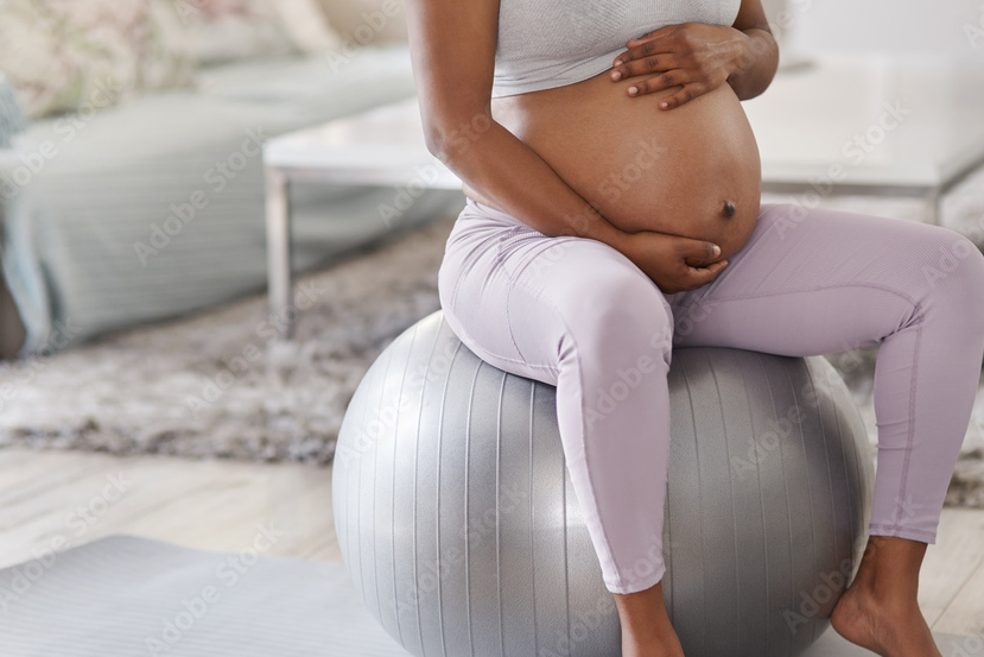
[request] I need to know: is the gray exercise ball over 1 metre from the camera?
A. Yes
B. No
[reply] A
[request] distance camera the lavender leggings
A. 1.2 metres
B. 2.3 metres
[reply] B
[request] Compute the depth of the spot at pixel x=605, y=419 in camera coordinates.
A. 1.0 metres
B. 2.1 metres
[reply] B
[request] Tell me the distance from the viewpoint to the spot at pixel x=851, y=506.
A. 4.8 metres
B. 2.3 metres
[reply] B
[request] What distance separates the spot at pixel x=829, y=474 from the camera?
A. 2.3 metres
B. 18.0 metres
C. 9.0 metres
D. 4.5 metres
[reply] A
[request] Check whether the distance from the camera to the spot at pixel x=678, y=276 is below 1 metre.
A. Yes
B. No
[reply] B
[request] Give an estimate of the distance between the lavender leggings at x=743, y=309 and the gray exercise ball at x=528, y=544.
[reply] 0.4 metres
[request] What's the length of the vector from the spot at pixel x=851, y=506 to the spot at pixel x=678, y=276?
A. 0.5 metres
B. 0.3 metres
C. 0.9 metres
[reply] B
